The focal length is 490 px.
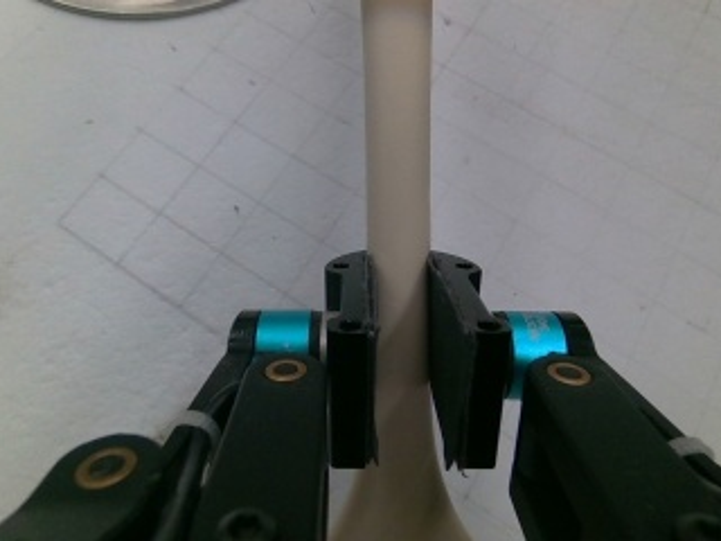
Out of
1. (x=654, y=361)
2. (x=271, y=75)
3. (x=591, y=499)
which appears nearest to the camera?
(x=591, y=499)

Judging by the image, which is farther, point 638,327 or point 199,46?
point 199,46

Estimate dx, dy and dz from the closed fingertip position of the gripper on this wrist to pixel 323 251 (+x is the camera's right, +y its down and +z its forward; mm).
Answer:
(-19, -12, 34)

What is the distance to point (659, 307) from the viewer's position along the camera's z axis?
0.486ft

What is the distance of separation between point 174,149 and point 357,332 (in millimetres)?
112

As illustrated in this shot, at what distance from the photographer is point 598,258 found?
0.152 meters

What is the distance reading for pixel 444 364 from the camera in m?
0.083

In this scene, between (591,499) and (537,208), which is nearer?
(591,499)

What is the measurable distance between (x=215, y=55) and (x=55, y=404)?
12.2cm

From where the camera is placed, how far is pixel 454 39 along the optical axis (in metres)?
0.176

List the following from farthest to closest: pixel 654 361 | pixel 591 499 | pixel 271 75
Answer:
1. pixel 271 75
2. pixel 654 361
3. pixel 591 499

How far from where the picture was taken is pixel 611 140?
16.6cm

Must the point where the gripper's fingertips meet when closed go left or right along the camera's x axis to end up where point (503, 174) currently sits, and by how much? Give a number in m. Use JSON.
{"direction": "right", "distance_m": 0.038}

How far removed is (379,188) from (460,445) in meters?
0.046

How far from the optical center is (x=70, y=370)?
131 millimetres

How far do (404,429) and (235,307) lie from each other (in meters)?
0.066

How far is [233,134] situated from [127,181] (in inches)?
1.43

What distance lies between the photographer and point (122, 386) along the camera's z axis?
13.1cm

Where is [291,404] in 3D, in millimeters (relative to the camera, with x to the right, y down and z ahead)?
(-9, 17, 60)

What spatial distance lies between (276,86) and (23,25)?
0.093 metres

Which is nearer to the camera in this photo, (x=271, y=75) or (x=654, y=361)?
(x=654, y=361)

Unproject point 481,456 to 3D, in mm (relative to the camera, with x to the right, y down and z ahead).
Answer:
(19, 30, 79)

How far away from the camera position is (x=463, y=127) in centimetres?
16.4

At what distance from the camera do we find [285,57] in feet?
0.554

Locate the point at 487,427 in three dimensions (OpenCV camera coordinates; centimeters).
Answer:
(2.0, 2.4, 7.6)

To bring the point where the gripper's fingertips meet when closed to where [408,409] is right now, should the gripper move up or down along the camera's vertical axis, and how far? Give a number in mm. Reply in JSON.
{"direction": "down", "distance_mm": 21}

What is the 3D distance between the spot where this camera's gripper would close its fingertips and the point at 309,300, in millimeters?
37
